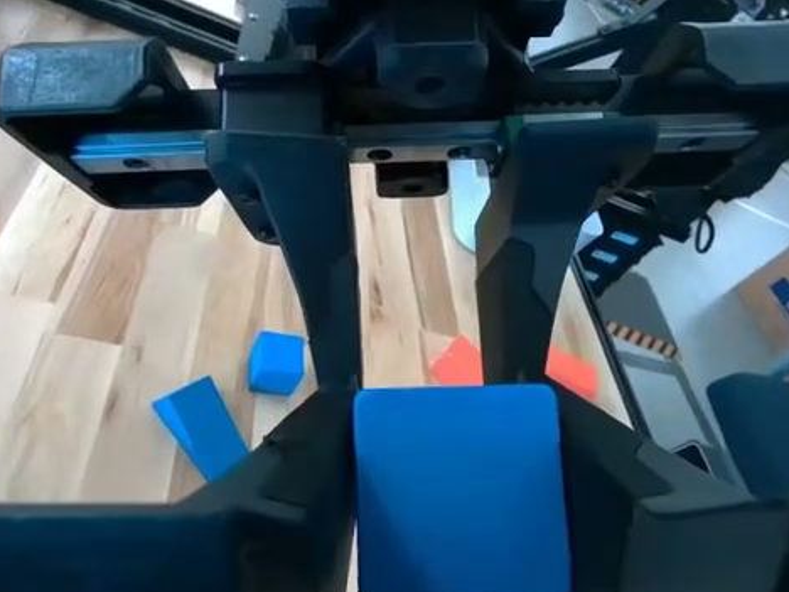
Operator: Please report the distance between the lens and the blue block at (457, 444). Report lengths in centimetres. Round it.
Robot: 8
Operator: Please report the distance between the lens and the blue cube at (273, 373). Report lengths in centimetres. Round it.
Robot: 35
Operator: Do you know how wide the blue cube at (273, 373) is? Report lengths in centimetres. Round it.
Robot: 4
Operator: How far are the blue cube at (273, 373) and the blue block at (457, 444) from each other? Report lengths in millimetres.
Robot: 287
